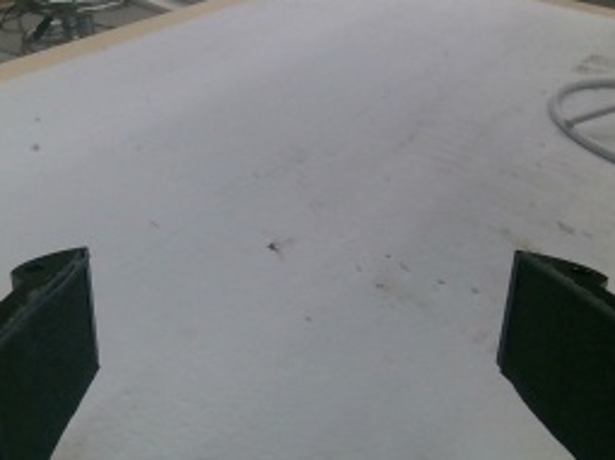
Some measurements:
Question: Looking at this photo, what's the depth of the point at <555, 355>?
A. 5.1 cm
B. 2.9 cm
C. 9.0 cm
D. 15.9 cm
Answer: C.

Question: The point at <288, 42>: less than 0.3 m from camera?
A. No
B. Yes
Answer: A.

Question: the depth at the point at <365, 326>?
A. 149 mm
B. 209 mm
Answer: B.

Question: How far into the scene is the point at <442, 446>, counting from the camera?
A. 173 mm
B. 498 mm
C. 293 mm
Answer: A.

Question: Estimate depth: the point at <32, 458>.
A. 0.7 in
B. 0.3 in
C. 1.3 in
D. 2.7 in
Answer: D.

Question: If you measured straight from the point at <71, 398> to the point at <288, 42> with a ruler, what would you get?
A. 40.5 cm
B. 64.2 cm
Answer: A.

